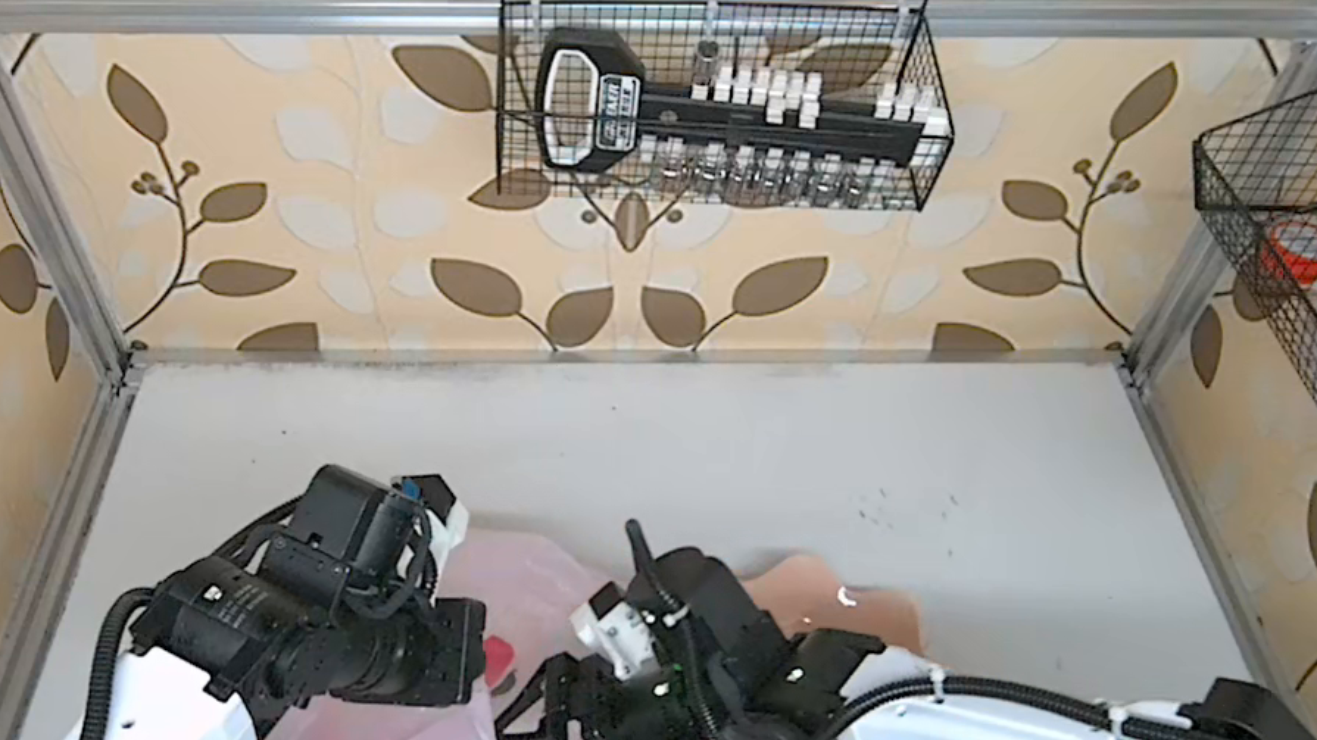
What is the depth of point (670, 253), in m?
1.150
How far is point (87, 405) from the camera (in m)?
1.250
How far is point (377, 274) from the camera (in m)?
1.183
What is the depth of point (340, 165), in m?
1.069
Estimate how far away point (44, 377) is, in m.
1.161
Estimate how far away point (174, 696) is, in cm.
49.2
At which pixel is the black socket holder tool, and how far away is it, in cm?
(596, 103), 85.2 cm
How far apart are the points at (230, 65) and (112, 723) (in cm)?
70.9
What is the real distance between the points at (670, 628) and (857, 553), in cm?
47.5
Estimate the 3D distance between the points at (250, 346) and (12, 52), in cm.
38.6
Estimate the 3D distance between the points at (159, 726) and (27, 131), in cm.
79.0
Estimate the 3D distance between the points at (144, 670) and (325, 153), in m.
0.690
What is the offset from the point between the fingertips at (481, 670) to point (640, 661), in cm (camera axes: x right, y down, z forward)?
11.4, -0.2, 2.2
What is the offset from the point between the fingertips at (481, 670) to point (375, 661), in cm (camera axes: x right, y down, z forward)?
-5.0, -3.1, -14.1
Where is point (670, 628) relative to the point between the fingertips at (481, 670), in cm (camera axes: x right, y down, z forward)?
12.2, -4.5, -11.0
